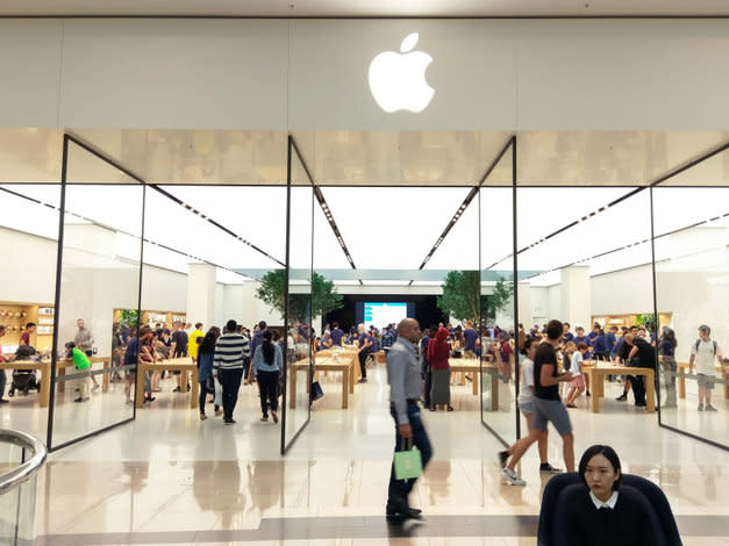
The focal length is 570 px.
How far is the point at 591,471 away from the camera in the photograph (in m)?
2.50

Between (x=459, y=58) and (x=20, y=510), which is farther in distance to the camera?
(x=459, y=58)

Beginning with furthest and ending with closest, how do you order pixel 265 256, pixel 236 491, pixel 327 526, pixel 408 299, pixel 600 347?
pixel 408 299 → pixel 265 256 → pixel 600 347 → pixel 236 491 → pixel 327 526

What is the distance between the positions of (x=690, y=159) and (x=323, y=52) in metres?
4.98

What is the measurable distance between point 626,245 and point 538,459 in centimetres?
1460

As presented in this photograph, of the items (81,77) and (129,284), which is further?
(129,284)

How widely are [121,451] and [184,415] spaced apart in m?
2.77

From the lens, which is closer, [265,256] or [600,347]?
[600,347]

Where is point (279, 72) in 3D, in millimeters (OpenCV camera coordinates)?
(-988, -2340, 6632)

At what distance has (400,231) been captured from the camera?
16595 millimetres

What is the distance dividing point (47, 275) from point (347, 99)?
14939 millimetres

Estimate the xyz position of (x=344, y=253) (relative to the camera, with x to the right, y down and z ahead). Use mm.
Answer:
(-754, -741, 21930)

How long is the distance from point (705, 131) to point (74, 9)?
7338 millimetres

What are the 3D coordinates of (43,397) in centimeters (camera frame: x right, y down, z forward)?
(-587, 229, 1049)

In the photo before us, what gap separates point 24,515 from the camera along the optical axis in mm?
2686

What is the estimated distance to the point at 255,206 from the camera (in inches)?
511

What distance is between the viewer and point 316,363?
11030mm

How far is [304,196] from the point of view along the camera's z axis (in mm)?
8393

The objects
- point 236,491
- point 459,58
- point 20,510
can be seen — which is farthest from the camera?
point 459,58

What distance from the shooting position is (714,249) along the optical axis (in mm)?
7472

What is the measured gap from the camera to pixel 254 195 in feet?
38.9

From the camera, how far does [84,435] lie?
7.58m

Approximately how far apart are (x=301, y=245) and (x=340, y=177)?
4.33 feet
